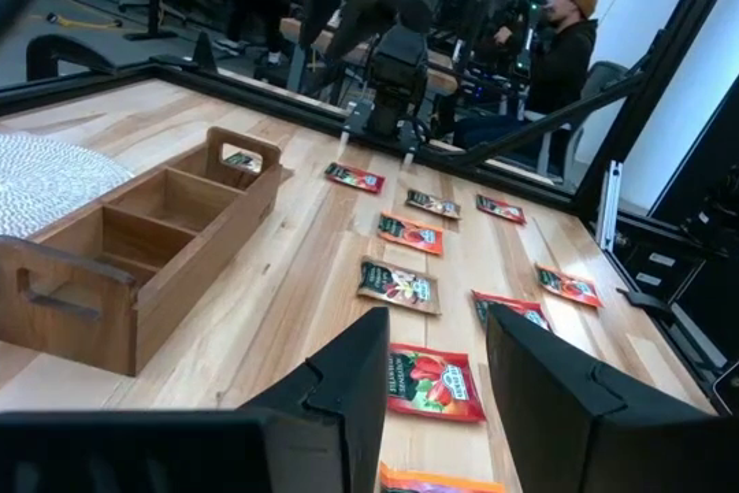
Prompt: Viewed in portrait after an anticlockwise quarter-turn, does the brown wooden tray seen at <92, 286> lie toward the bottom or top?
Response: bottom

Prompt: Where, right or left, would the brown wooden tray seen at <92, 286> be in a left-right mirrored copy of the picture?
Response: right

